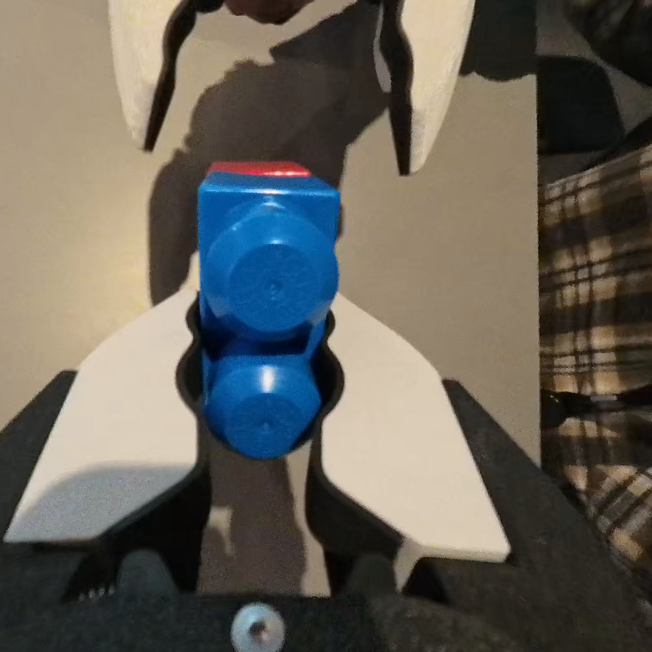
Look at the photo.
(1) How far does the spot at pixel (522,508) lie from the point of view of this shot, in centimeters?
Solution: Around 7.3 cm
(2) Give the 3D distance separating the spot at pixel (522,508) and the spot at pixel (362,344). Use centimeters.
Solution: Around 4.5 cm
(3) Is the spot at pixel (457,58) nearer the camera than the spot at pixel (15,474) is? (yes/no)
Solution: No
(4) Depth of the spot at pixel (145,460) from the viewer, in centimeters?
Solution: Around 7.0 cm
